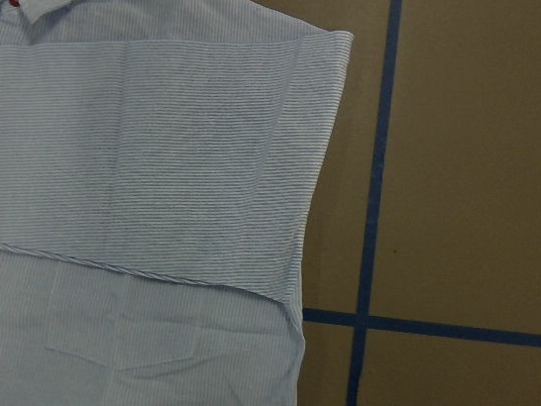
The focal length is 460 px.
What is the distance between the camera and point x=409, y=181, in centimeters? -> 37.2 cm or so.
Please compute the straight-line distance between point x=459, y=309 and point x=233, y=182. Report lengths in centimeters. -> About 20.3 cm.
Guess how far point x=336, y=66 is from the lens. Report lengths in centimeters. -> The depth is 37.4 cm.
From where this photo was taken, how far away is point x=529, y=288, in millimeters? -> Point x=529, y=288 sits about 366 mm away.
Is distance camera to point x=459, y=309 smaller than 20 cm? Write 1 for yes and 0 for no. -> 0
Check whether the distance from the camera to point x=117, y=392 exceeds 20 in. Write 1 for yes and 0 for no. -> 0
